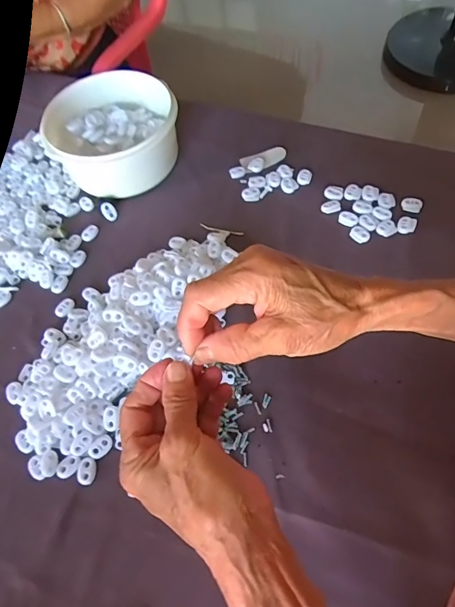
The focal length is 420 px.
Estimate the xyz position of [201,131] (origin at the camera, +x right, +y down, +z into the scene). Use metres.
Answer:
(-0.036, -0.233, 0.576)

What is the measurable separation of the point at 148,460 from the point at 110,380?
0.170 metres

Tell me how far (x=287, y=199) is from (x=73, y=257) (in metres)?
0.260

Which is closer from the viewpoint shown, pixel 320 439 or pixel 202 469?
pixel 202 469

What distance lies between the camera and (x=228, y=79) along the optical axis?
85.58 inches

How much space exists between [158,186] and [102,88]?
0.491 ft

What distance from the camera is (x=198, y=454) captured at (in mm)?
232

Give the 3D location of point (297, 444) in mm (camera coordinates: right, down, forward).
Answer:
(62, 125, 376)

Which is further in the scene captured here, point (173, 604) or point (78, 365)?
point (78, 365)

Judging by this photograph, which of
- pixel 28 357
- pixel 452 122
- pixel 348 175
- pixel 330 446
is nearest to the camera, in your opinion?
pixel 330 446

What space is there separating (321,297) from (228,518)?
0.128 m

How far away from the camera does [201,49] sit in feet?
6.728

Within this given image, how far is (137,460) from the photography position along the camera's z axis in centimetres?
24.8

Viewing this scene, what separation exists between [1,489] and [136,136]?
40.8 cm

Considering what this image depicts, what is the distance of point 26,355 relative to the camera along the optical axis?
437 millimetres

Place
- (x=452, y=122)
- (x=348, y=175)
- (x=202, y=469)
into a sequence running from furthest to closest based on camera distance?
(x=452, y=122) > (x=348, y=175) > (x=202, y=469)

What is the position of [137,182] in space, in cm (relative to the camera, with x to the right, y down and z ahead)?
(-10.9, -14.6, 51.0)

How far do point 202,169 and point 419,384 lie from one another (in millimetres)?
360

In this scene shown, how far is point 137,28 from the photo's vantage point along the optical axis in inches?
30.27

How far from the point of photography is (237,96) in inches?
89.12

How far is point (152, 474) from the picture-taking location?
9.42 inches

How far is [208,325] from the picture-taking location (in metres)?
0.256

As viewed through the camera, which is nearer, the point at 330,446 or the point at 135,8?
the point at 330,446
